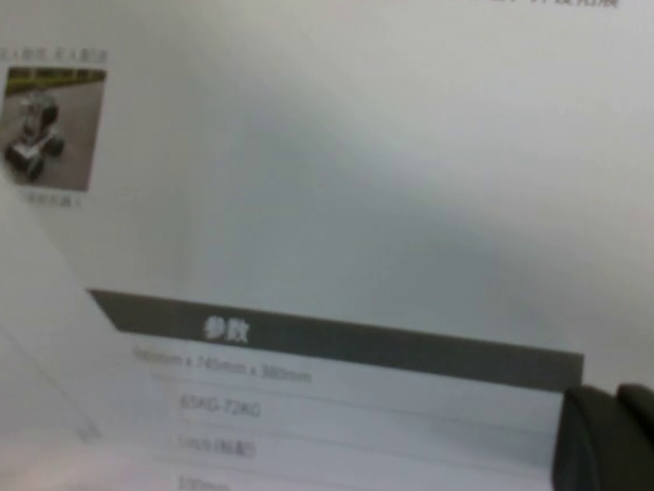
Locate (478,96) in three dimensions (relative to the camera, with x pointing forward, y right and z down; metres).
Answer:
(0.139, 0.030, -0.030)

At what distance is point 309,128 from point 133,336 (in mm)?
56

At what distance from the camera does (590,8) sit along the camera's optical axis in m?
0.14

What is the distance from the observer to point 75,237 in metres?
0.15

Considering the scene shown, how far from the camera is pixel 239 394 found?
13.8 centimetres

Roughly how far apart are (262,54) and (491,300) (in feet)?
0.23

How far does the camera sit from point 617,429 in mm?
100

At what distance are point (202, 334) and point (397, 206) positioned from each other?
47 mm

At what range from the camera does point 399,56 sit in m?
0.14

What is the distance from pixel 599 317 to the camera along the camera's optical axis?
12.9 cm

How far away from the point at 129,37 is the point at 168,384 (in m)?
0.07

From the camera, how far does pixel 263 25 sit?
0.15 meters

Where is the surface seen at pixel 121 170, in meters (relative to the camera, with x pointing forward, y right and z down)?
(0.149, -0.043, -0.016)

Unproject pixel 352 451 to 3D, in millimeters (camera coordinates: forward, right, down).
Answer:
(134, 5, 40)

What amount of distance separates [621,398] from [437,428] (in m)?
0.03

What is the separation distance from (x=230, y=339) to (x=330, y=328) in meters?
0.02

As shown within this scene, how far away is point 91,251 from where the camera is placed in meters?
0.15

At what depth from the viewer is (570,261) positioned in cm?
13.1
